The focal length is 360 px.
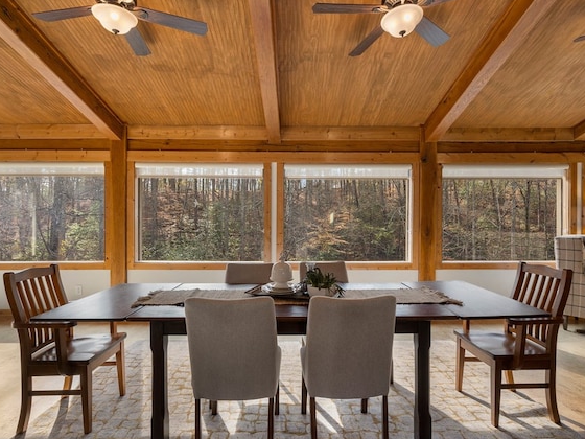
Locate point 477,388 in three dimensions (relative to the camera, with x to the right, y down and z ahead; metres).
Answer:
(1.43, 1.31, 2.73)

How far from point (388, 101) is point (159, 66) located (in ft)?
8.24

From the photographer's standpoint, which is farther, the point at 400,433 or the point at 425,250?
the point at 425,250

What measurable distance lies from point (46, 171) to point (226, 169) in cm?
240

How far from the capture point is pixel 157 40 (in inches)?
126

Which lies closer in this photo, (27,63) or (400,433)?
(400,433)

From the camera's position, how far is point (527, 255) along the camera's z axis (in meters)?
4.88

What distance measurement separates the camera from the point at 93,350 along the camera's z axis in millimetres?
2280

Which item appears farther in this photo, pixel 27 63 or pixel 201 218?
pixel 201 218

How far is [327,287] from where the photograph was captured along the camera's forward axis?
2.22m

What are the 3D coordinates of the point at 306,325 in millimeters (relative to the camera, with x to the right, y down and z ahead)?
(78, 582, 1949)

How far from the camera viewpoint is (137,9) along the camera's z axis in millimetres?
2373

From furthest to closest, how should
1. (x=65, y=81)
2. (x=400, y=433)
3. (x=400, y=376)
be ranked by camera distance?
(x=65, y=81) > (x=400, y=376) > (x=400, y=433)

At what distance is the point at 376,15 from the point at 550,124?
10.3 feet

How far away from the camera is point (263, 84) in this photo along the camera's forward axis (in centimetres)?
352

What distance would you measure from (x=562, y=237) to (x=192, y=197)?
4.62m

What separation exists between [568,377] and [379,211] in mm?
2650

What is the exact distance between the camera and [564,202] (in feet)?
15.8

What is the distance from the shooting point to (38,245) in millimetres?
4878

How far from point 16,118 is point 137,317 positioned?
4.10m

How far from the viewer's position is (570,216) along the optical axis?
4752mm

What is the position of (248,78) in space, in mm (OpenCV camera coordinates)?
(-465, -1473, 3746)

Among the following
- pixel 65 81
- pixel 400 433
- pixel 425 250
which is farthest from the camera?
pixel 425 250
